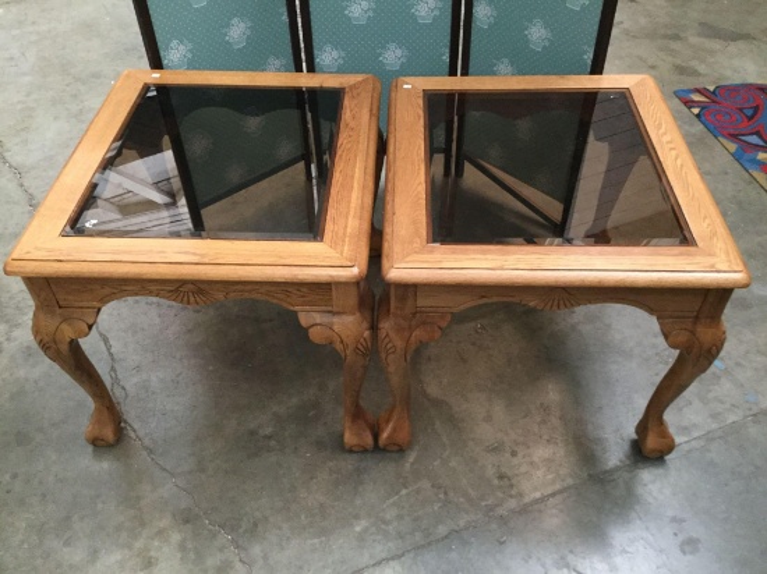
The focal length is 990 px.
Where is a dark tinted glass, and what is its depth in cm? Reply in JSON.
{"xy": [218, 165], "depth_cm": 179.8}
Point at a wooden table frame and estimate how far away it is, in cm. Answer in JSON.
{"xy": [551, 268], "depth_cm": 151.7}
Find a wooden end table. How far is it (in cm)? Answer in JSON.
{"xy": [548, 220], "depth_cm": 164.2}
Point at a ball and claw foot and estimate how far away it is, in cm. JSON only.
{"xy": [359, 432], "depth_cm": 178.7}
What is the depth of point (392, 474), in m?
1.785
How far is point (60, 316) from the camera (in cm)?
161.0
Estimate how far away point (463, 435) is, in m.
1.850
